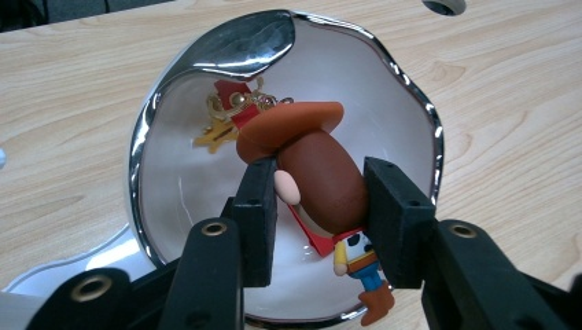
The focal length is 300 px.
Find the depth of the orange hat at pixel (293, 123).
4.1 in.
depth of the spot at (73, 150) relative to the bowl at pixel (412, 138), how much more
2.5 in.
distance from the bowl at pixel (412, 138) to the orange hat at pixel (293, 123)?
2.8 in.
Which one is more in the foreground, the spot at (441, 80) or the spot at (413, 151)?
The spot at (413, 151).
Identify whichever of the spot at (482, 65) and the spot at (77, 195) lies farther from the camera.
The spot at (482, 65).
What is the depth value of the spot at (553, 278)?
7.6 in.
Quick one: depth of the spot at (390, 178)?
3.5 in.
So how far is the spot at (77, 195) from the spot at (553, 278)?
12.4 in.
